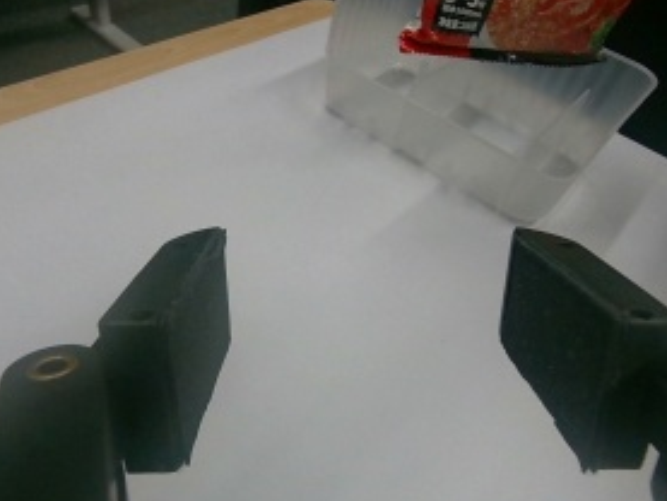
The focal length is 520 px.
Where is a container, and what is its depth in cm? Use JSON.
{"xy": [502, 126], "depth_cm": 48.3}
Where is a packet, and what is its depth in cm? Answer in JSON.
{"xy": [516, 27], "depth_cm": 32.8}
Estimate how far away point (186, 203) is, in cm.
36.1
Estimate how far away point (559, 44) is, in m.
0.34
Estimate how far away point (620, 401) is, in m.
0.07
